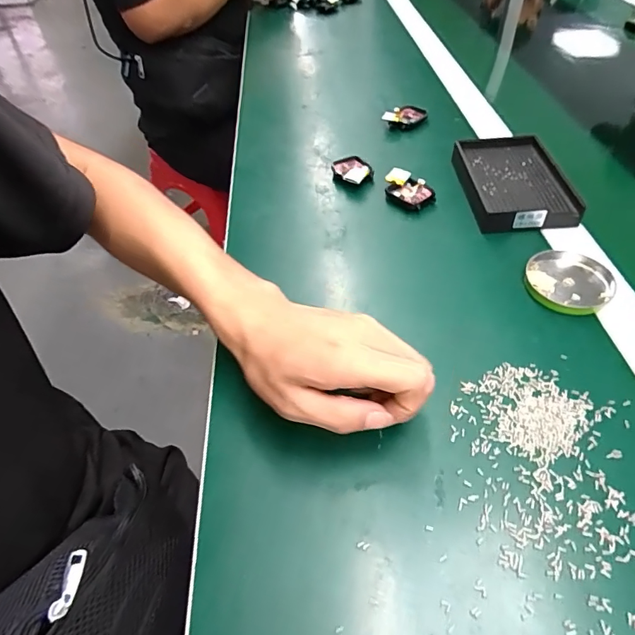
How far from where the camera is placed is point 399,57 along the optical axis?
0.705m

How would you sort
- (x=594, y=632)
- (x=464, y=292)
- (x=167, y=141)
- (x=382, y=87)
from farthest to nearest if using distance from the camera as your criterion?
1. (x=167, y=141)
2. (x=382, y=87)
3. (x=464, y=292)
4. (x=594, y=632)

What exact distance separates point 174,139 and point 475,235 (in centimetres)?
79.0

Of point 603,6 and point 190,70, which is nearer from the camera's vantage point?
point 190,70

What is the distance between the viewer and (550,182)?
0.439 metres

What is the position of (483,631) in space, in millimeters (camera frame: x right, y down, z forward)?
(82, 155, 219)

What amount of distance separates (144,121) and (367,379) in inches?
38.54

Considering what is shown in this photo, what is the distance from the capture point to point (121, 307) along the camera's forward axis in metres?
1.414

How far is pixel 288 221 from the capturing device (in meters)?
0.452

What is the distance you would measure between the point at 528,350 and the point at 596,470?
9.2 cm

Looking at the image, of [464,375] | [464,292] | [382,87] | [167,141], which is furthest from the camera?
[167,141]

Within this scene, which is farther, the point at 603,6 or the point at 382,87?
the point at 603,6

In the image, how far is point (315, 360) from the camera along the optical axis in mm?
247

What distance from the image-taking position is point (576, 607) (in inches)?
8.77

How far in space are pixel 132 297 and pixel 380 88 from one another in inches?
42.47

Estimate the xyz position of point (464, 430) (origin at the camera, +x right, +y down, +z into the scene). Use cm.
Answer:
(9.5, 7.4, 28.8)

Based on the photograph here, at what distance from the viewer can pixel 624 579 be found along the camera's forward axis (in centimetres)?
22.9

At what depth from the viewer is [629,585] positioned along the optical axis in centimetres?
22.7

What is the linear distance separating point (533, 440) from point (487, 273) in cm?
15.7

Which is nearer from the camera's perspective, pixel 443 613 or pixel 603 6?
pixel 443 613

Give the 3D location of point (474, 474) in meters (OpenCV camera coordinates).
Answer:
(0.095, 0.096, 0.269)

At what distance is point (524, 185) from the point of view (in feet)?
1.458

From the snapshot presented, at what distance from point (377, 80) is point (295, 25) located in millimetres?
347
